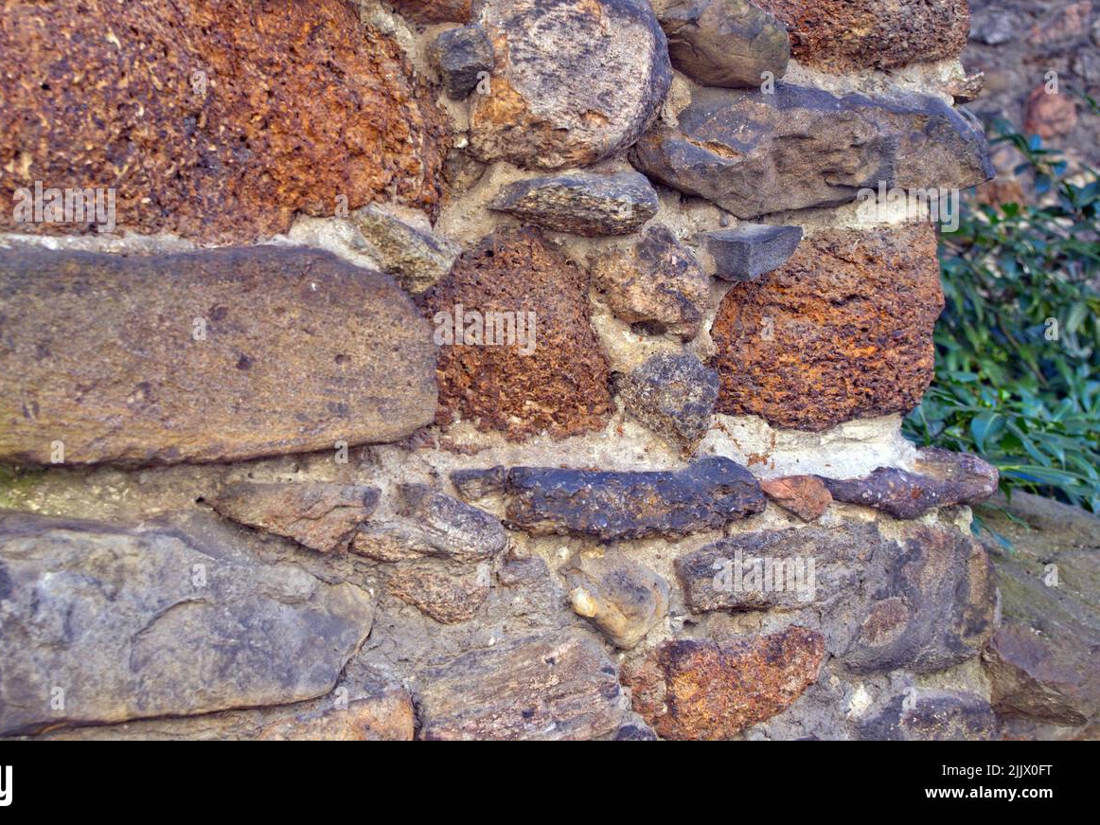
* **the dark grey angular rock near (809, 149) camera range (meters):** 1.650
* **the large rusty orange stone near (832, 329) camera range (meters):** 1.682
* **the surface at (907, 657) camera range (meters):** 1.682
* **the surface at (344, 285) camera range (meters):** 1.401
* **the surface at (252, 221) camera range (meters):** 1.392
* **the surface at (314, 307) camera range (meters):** 1.387
